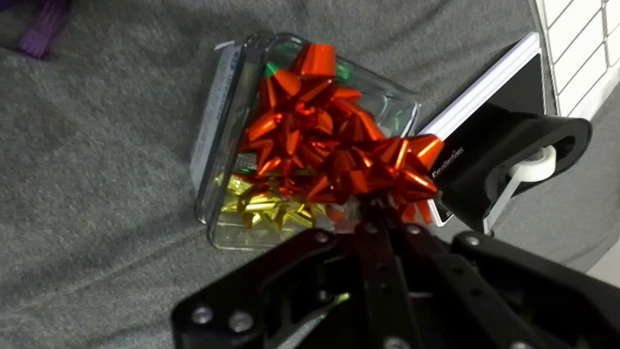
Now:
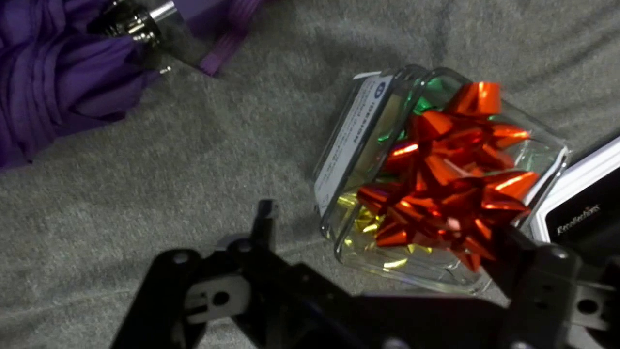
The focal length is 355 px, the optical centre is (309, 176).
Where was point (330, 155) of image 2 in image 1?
[200, 134]
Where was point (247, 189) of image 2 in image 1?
[118, 183]
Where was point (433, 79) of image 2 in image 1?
[281, 44]
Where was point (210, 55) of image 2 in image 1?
[32, 33]
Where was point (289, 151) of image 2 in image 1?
[158, 135]
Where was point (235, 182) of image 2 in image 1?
[101, 177]
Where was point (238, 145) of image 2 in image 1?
[95, 136]
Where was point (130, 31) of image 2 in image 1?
out of view
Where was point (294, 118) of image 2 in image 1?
[156, 98]
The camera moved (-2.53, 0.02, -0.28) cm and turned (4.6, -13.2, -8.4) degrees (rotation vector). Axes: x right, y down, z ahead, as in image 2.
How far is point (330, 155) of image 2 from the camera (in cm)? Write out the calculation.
Same point in image 1: (200, 134)
Lens distortion: small
Corrected for the turn = (200, 134) rotated by (-4.6, 13.2, 8.4) degrees = (290, 155)
Shift in x = 290 - 330 = -40 px
Pixels from centre = 290 - 309 = -19 px
Depth = (focal length * move right - pixels from centre * move ahead) / shift = (355 * (-2.53) - (-19) * (-0.28)) / (-40) = (-898.15 - 5.32) / (-40) = -903.47 / (-40) = 22.6 cm
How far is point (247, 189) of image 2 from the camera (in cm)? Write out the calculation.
Same point in image 1: (118, 183)
Lens distortion: small
Corrected for the turn = (118, 183) rotated by (-4.6, 13.2, 8.4) degrees = (212, 190)
Shift in x = 212 - 247 = -35 px
Pixels from centre = 212 - 309 = -97 px
Depth = (focal length * move right - pixels from centre * move ahead) / shift = (355 * (-2.53) - (-97) * (-0.28)) / (-35) = (-898.15 - 27.16) / (-35) = -925.31 / (-35) = 26.4 cm
